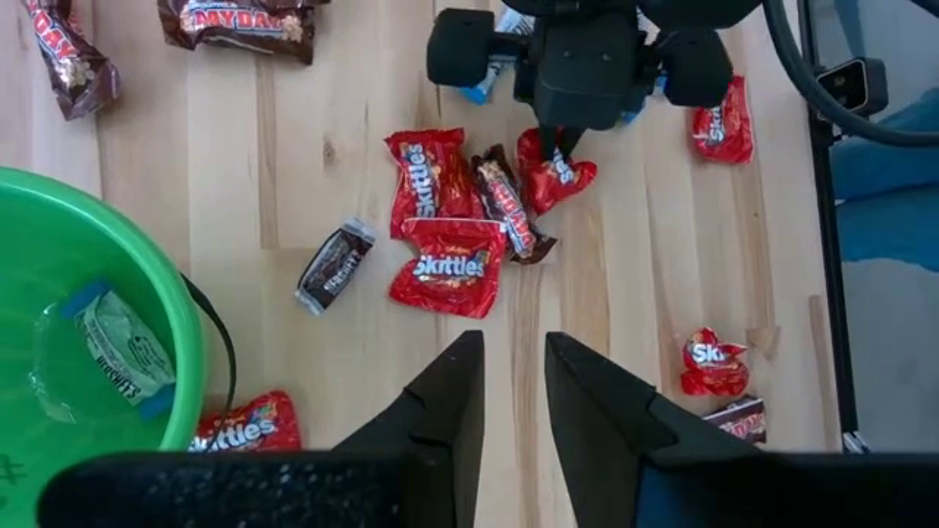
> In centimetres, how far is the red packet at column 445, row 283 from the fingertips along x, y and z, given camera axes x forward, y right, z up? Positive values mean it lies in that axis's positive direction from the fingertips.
(23.2, -3.0, 0.8)
